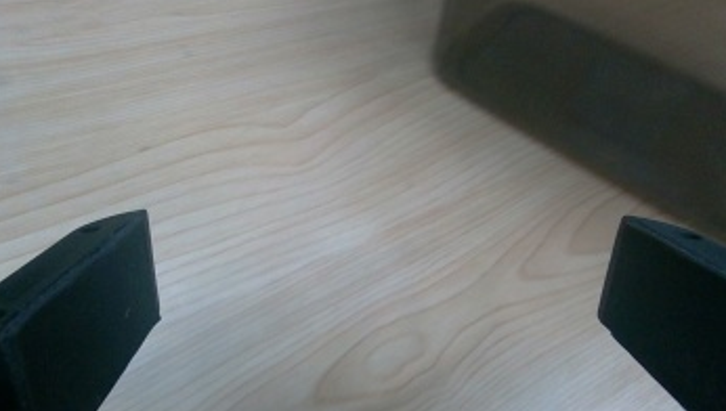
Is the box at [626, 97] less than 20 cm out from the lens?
no
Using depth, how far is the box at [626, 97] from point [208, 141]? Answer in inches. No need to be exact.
Around 9 in, point to point.
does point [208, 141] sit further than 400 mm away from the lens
no
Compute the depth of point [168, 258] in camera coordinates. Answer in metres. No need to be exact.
I'd estimate 0.18 m.
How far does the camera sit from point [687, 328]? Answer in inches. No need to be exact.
3 in from the camera.
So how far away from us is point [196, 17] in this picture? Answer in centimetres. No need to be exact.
The camera is 26 cm from point [196, 17].
